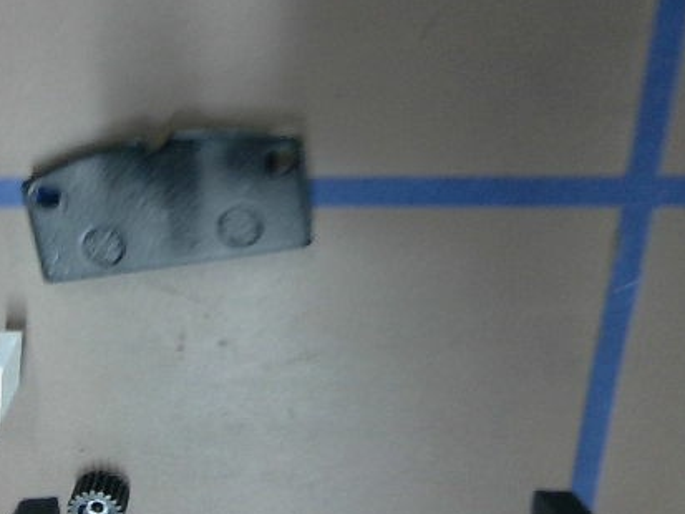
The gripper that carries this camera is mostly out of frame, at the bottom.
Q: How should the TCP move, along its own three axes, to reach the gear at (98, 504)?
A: 6.4 centimeters left, 5.9 centimeters down, 12.4 centimeters forward
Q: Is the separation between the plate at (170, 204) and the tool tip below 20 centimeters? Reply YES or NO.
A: YES
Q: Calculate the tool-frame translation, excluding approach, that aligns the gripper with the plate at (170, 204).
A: 3.3 centimeters left, 5.7 centimeters up
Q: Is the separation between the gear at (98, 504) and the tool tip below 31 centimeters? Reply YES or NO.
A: YES
